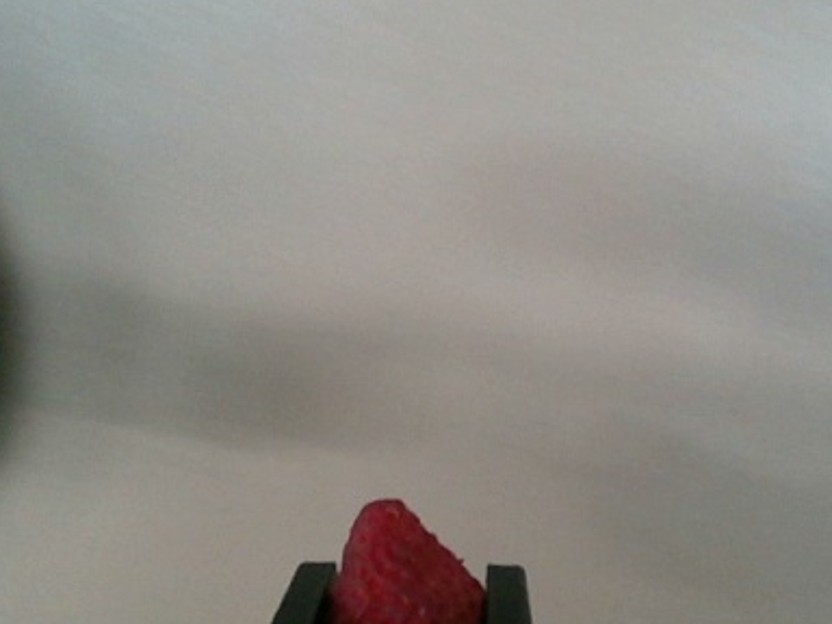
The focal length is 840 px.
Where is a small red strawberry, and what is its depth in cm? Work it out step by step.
Location: (404, 599)
Edge pixels: (330, 606), (481, 617)
Span in pixels = sqrt((481 - 330)**2 + (617 - 606)**2) = 151 px
Real span ~ 2.6 cm
Distance from the camera = focal length * real span / span in pixels = 840 * 2.6 / 151 = 14.5 cm
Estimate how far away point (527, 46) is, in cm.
22.1
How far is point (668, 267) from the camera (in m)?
0.236
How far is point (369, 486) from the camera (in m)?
0.259
